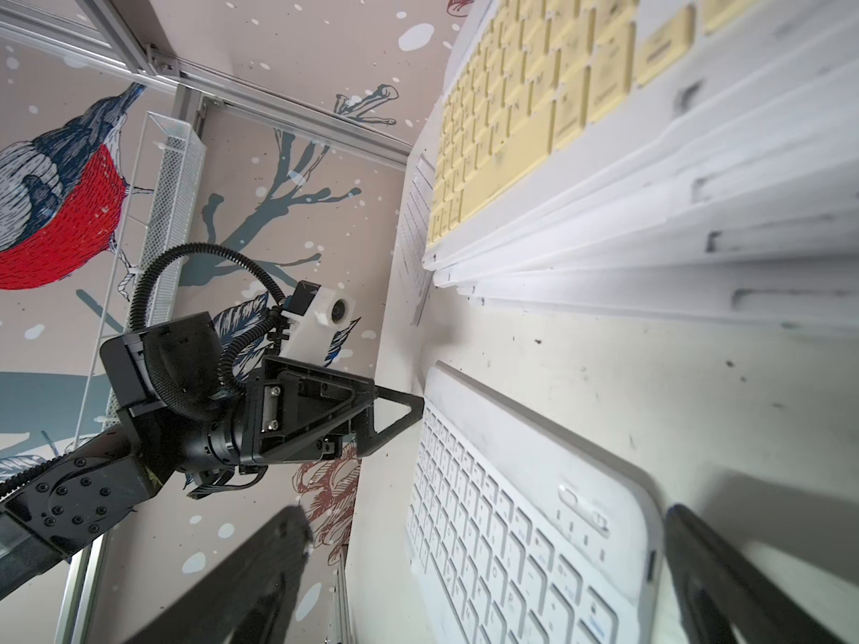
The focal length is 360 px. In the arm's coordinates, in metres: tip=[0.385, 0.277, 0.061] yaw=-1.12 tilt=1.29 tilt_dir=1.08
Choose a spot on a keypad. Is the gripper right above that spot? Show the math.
Keypad: at (528, 529)
Where the gripper would land: (627, 521)
Offset right in the picture ≈ -0.062 m
Offset up in the picture ≈ -0.007 m
Picture right, in the arm's axes = (cos(yaw), sin(yaw)) = (cos(-1.12), sin(-1.12)) = (0.436, -0.900)
Picture up, in the arm's axes = (-sin(yaw), cos(yaw)) = (0.900, 0.436)
Move = offset right × picture right + offset up × picture up = -0.062 × (0.436, -0.900) + (-0.007) × (0.900, 0.436) = (-0.033, 0.053) m
Target = tip + move = (0.385, 0.277) + (-0.033, 0.053) = (0.352, 0.330) m
Distance to move = √((-0.033)² + 0.053²) = 0.062 m
Lined up (within 0.02 m)? 0.062 ≥ 0.02, so no
